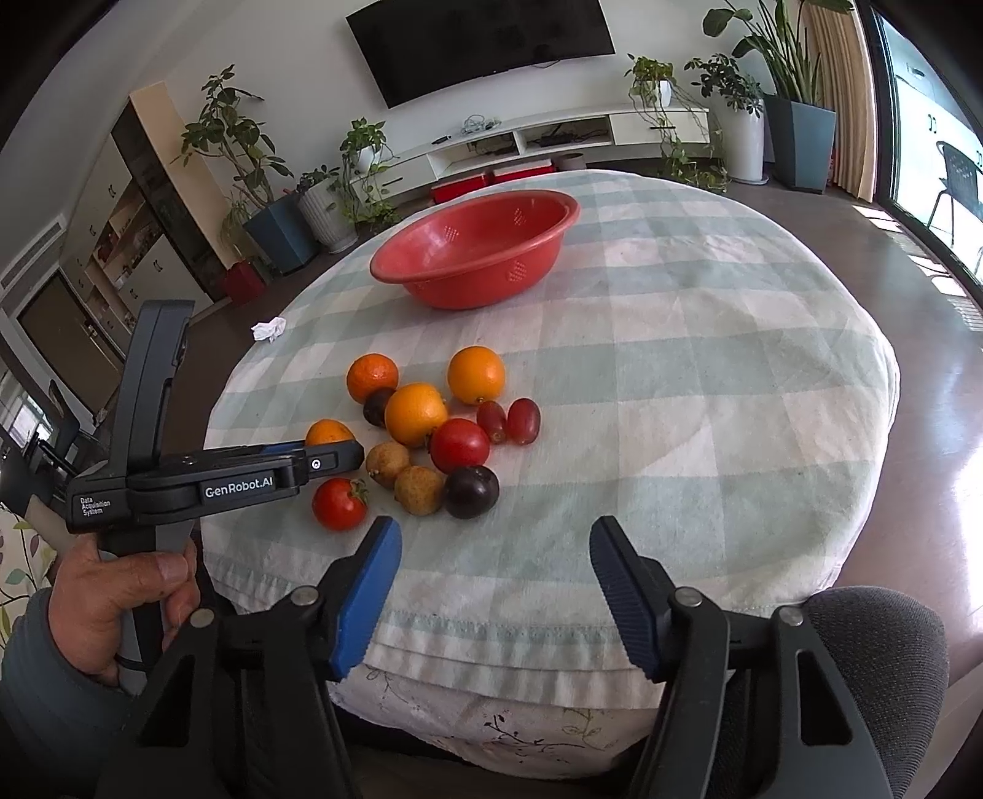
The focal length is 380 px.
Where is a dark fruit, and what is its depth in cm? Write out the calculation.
Location: (469, 489)
Opposite edges: (444, 492), (499, 492)
Size in pixels = 499 − 444 = 55 px
Physical size ≈ 2.7 cm
Distance from the camera = focal length × physical size / size in pixels = 380 × 2.7 / 55 = 18.7 cm
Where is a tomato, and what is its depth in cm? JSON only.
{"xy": [339, 506], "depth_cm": 19.8}
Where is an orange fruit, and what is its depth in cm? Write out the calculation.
Location: (415, 412)
Opposite edges: (392, 437), (436, 389)
Size in pixels = √((436 − 392)² + (437 − 389)²) = 65 px
Physical size ≈ 3.9 cm
Distance from the camera = focal length × physical size / size in pixels = 380 × 3.9 / 65 = 22.8 cm
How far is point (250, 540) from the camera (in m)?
0.22
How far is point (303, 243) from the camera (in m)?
2.17
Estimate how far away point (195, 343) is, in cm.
237.5
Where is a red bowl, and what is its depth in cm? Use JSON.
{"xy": [523, 225], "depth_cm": 36.0}
